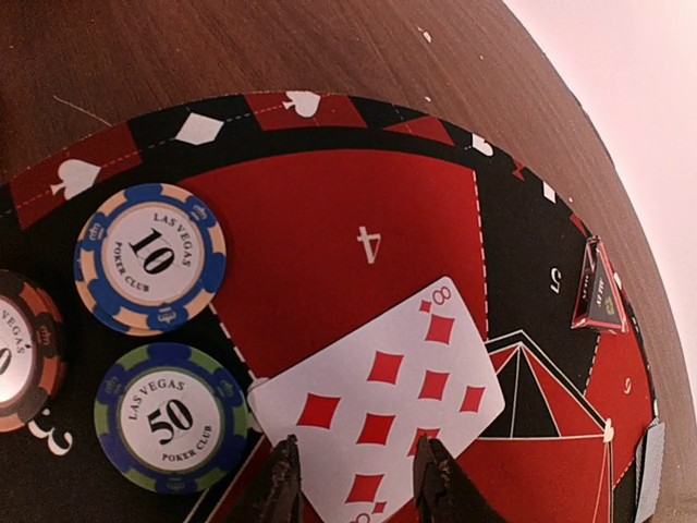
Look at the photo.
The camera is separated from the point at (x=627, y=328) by 21.4 cm.
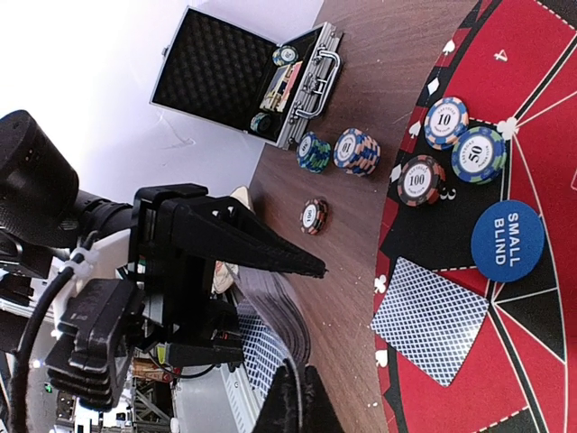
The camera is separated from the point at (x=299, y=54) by 50.7 cm.
